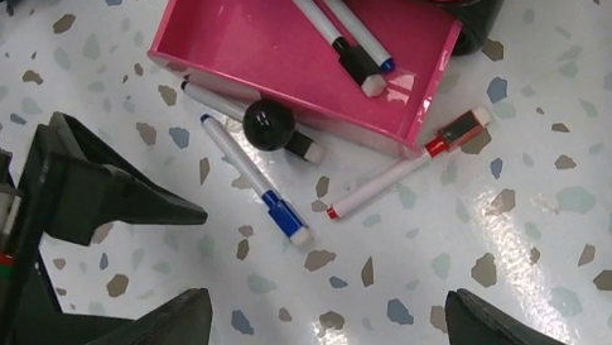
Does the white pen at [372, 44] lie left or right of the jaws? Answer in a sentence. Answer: To bring the tool in line with the white pen at [372, 44], nudge it right.
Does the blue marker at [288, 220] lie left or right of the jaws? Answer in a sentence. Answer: To bring the tool in line with the blue marker at [288, 220], nudge it left.
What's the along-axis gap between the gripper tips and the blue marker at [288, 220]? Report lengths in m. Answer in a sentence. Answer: Only counting the approach direction, the blue marker at [288, 220] is forward of the fingertip plane by 0.125 meters.
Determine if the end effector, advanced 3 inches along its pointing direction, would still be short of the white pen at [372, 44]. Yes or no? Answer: Yes.
